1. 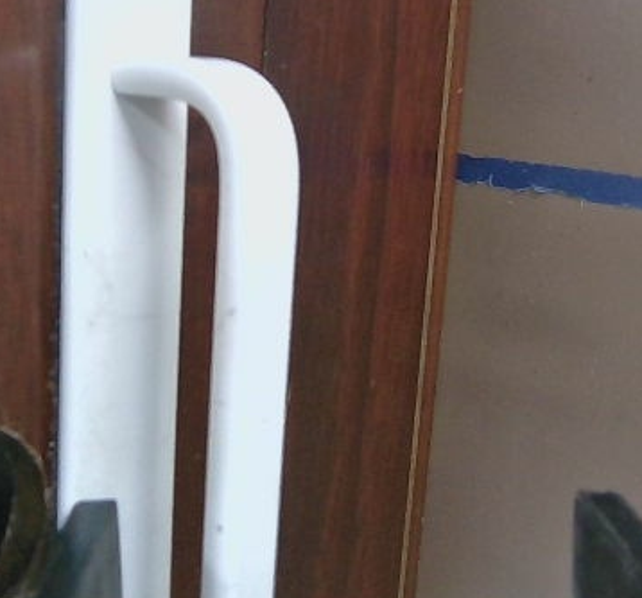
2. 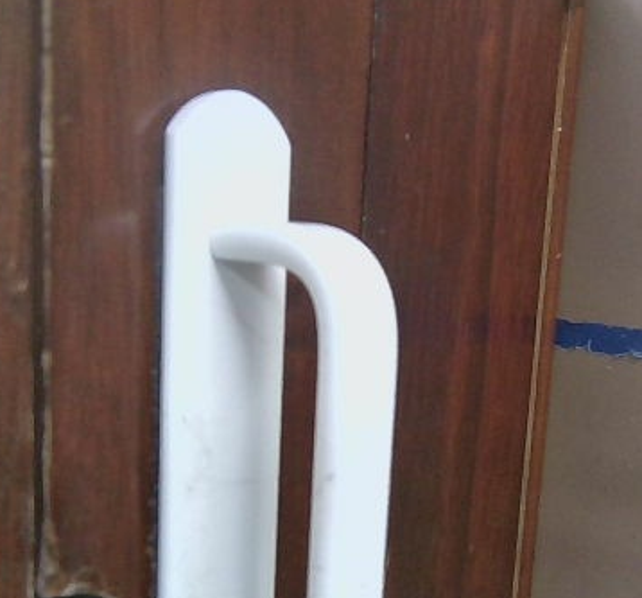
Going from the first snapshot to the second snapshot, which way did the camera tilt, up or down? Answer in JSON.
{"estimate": "up"}
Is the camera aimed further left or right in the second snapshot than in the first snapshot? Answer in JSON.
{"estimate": "left"}
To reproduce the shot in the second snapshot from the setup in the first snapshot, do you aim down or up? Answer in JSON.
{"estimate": "up"}
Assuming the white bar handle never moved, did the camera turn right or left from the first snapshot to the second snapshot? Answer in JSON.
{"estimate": "left"}
